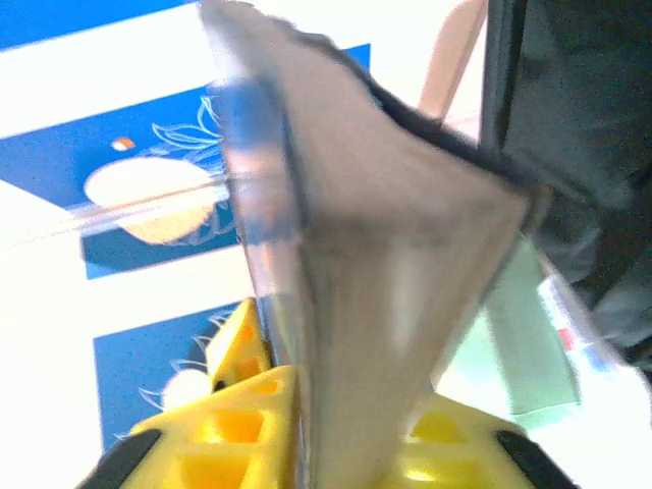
Prompt: what is distance of the point at (525,155) to the camera
Use cm.
Response: around 28.4 cm

Prompt: what is distance of the point at (231,269) to the camera
Use cm.
Response: around 77.3 cm

Prompt: what is distance of the point at (88,283) to the camera
Use cm.
Response: around 79.7 cm

Prompt: what is distance of the point at (230,392) to the camera
Use cm.
Response: around 7.8 cm

Prompt: what is distance of the point at (88,210) to the camera
Use cm.
Response: around 78.1 cm

